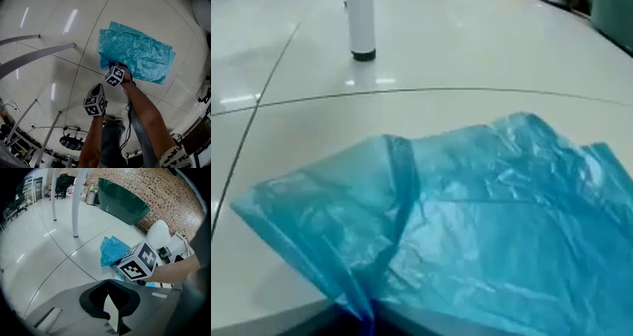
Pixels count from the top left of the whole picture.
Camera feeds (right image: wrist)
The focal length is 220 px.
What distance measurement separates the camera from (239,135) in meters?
0.160

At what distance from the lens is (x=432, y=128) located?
197 millimetres

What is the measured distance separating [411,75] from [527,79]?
15.6 cm

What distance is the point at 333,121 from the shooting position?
0.187 metres

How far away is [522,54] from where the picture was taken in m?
0.347

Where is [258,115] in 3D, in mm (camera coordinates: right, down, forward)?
(-160, -58, 181)

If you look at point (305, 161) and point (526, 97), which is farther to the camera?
point (526, 97)

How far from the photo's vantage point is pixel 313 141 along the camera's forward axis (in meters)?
0.168

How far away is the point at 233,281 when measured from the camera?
89mm

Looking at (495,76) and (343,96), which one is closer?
(343,96)

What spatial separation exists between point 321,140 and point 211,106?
170 millimetres

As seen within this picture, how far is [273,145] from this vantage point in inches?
6.26

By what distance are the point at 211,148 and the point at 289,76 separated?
13.2 centimetres

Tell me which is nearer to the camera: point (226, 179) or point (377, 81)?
point (226, 179)

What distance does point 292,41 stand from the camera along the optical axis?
0.999 feet

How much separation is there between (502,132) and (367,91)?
0.138 meters

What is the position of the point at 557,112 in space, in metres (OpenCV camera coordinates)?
(0.157, -0.064, 0.251)
